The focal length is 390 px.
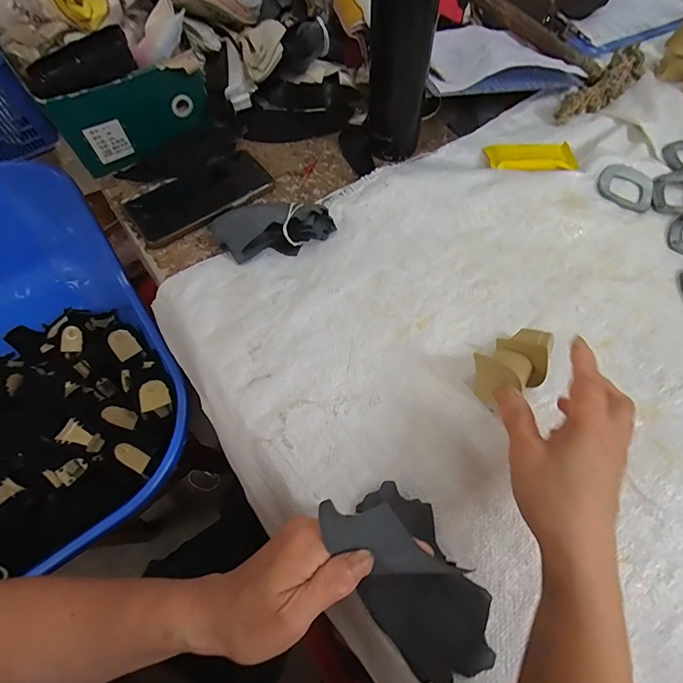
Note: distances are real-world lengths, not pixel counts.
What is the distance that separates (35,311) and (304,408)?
25.80 inches

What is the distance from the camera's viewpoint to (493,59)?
0.471m

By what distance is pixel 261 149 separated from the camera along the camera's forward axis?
1.685ft

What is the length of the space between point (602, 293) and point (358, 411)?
28.1cm

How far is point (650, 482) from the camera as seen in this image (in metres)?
0.321

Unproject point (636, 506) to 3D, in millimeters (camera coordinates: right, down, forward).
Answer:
(236, 132, 315)

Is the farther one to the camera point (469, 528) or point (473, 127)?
point (473, 127)

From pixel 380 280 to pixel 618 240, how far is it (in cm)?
26.5

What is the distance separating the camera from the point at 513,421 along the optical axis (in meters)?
0.263

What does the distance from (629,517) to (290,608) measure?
0.274m

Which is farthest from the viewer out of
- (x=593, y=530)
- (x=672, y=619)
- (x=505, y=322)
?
(x=505, y=322)

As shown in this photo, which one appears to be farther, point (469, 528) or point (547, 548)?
point (469, 528)

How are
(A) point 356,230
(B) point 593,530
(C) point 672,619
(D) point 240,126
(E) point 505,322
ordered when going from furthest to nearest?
(D) point 240,126 > (A) point 356,230 > (E) point 505,322 > (C) point 672,619 > (B) point 593,530

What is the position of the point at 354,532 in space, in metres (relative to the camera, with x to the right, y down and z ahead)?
(0.007, 0.111, 0.228)

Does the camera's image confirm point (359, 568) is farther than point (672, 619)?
No

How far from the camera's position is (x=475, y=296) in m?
0.405

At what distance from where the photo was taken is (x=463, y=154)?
0.503 meters

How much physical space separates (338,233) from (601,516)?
34.8 cm

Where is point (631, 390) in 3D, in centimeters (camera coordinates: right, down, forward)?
(26.8, 4.5, 36.3)

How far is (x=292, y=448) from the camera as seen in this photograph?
0.337m

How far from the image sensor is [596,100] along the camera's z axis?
51.5 cm

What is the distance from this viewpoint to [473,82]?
45.5 centimetres

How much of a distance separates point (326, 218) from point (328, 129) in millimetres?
178
